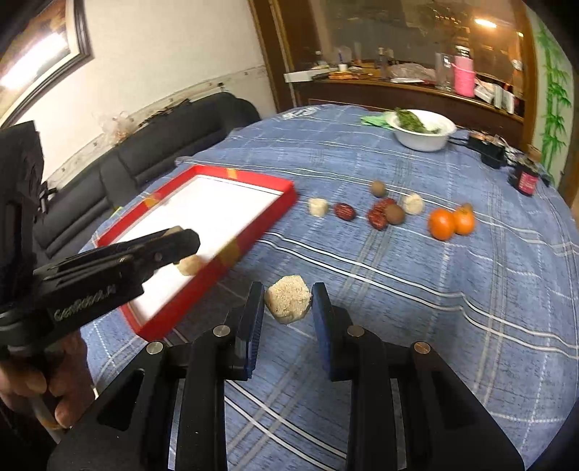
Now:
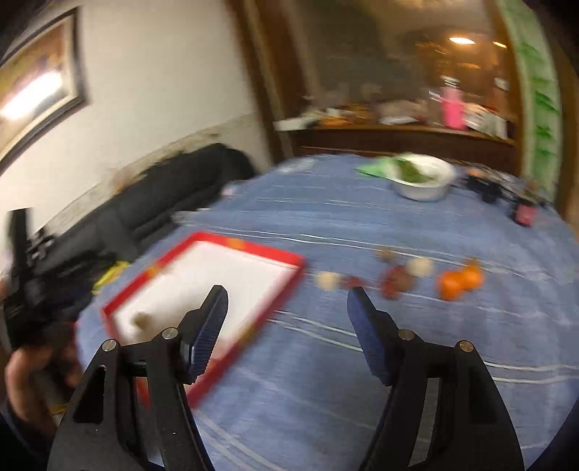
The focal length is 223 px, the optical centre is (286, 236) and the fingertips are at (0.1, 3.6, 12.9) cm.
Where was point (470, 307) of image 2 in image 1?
[460, 250]
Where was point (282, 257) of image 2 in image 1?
[276, 185]
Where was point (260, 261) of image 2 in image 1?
[254, 190]
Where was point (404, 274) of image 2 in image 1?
[395, 209]
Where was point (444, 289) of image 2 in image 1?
[434, 227]
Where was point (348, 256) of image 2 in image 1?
[341, 188]
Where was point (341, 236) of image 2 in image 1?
[336, 172]
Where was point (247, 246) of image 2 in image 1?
[243, 177]
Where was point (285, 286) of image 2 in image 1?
[275, 210]
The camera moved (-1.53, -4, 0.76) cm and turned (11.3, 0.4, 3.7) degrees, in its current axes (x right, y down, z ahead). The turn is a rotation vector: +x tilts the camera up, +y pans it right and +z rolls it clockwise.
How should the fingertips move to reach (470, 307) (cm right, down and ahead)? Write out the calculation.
Same point in image 1: (460, 250)
Lens distortion: too large to triangulate
Estimated depth ≈ 17.5 cm
Right of the camera ≈ 20.5 cm
Down from the camera ≈ 7.9 cm
Offset = (right, down, depth) − fingertips = (20.5, 7.9, 17.5) − (0.1, 3.6, 12.9) = (20.4, 4.3, 4.6) cm
Between the fingers? no
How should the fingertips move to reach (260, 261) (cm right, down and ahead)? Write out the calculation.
Same point in image 1: (254, 190)
Lens distortion: too large to triangulate
Estimated depth ≈ 34.3 cm
Right of the camera = (x − centre x) × depth ÷ focal length = (260 − 286) × 34.3 ÷ 223 = -4.0 cm
Down from the camera = (y − centre y) × depth ÷ focal length = (261 − 236) × 34.3 ÷ 223 = 3.8 cm
Offset = (right, down, depth) − fingertips = (-4.0, 3.8, 34.3) − (0.1, 3.6, 12.9) = (-4.1, 0.2, 21.4) cm
Between the fingers? no
